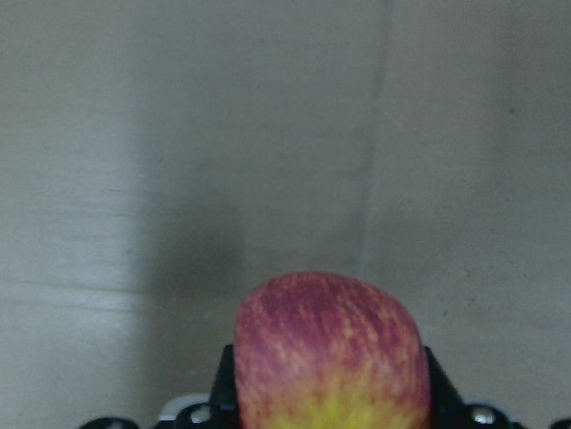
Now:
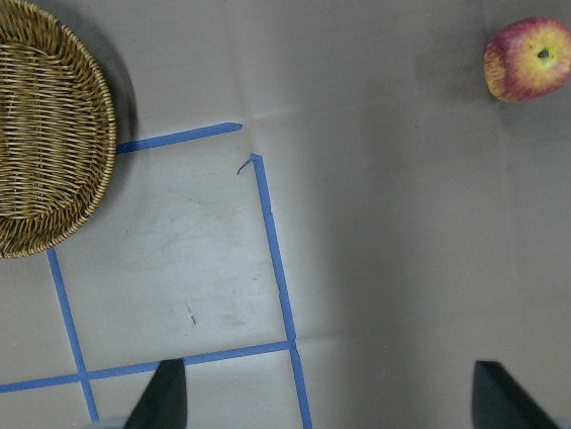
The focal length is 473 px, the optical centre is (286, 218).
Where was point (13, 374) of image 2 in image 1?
out of view
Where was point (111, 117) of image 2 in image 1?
out of view
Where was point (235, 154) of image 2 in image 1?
out of view
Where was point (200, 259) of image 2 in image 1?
out of view
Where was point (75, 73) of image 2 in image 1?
out of view
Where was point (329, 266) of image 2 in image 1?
out of view
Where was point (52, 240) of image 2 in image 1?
out of view
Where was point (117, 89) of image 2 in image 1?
out of view
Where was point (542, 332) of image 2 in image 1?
out of view
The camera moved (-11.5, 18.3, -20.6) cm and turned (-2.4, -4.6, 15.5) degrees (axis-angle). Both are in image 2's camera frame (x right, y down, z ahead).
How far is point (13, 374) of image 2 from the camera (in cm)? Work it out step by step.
In image 1: out of view, so can't triangulate
Depth ~ 54.0 cm
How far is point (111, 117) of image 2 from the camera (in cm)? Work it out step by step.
In image 1: out of view, so can't triangulate
Depth ~ 44.4 cm
